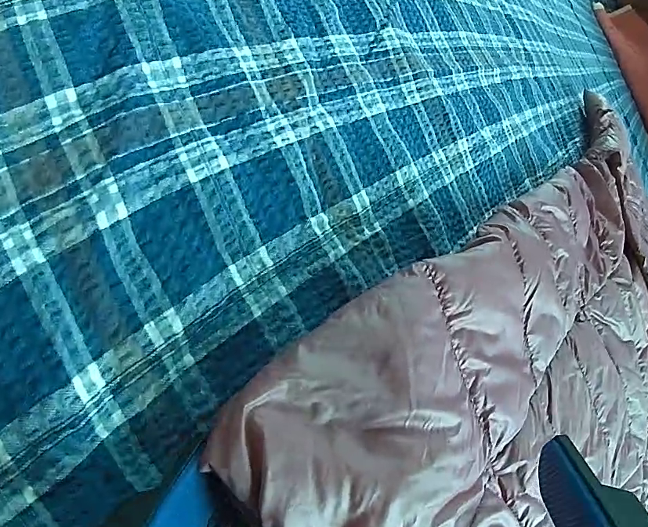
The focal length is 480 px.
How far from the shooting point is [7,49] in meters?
0.104

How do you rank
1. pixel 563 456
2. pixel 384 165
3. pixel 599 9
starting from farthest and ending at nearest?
pixel 599 9
pixel 384 165
pixel 563 456

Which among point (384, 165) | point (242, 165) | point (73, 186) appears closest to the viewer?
point (73, 186)

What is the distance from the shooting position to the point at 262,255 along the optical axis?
0.152 metres

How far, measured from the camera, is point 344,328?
0.136m

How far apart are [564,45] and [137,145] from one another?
0.627m

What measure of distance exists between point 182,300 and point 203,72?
7.7cm

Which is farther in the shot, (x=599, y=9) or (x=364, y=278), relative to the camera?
(x=599, y=9)

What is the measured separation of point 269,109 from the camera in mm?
168

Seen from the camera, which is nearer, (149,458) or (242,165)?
(149,458)

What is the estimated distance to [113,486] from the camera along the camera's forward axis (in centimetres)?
10.2

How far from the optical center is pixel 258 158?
159mm

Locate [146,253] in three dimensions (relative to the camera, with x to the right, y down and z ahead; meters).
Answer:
(-0.048, -0.004, 0.125)

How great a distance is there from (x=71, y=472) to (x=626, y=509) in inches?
4.76

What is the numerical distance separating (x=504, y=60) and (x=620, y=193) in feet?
0.468

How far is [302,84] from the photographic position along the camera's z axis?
18.3 cm

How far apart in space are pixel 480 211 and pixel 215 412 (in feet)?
0.594

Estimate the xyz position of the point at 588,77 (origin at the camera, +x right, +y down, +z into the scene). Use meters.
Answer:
(0.386, -0.295, 0.619)

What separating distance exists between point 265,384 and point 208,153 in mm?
74

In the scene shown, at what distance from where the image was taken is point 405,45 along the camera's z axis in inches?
9.51

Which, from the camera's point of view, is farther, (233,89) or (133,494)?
(233,89)

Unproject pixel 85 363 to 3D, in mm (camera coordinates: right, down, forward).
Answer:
(-58, 22, 106)

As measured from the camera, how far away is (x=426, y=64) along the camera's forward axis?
0.825 ft
